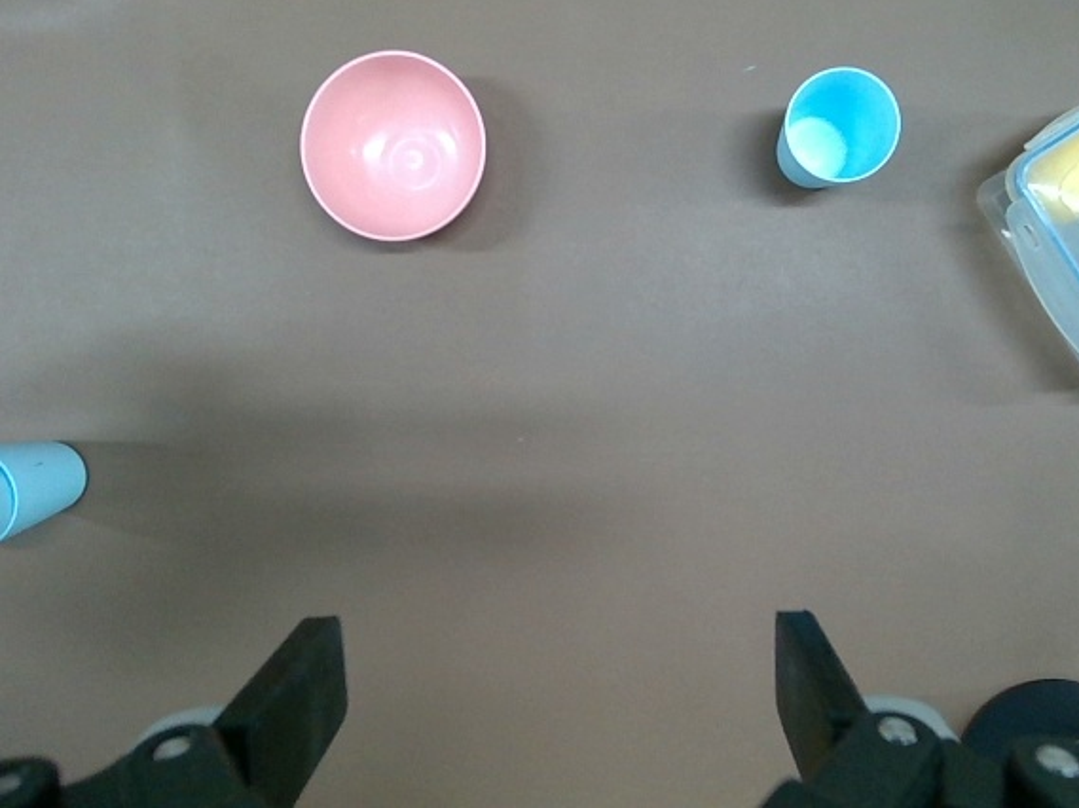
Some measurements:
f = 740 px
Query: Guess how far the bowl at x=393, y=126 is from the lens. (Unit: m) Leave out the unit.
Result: 0.560
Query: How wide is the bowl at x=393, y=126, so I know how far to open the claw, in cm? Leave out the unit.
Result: 13.2
